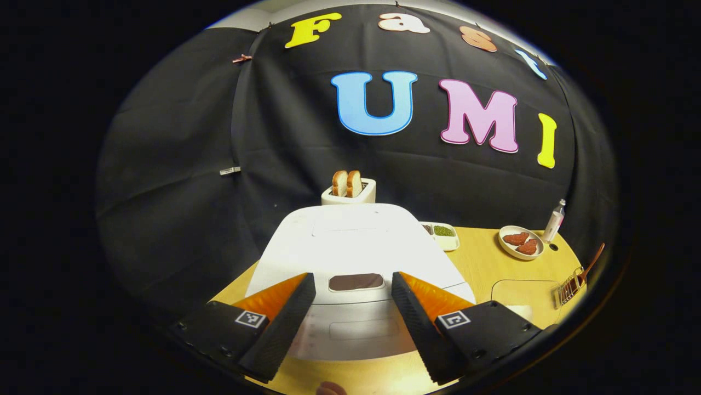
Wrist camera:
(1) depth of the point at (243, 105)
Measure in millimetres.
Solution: 610 millimetres.
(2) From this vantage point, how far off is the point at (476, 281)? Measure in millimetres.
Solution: 296 millimetres.
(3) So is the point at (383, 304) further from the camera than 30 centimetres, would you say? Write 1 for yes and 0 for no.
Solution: 0
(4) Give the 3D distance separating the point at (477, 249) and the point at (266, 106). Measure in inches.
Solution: 41.1 inches.
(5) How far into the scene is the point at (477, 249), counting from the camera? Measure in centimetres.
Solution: 42.3 centimetres.
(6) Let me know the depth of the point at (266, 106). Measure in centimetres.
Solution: 62.7 centimetres.
